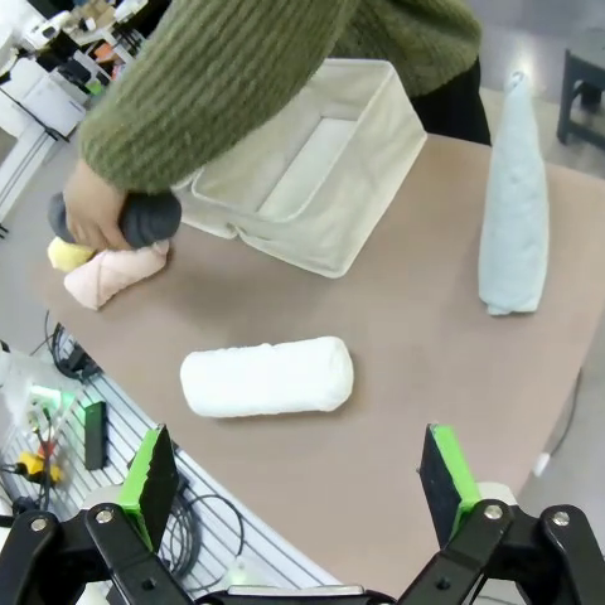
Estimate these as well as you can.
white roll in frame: yes
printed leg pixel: not found
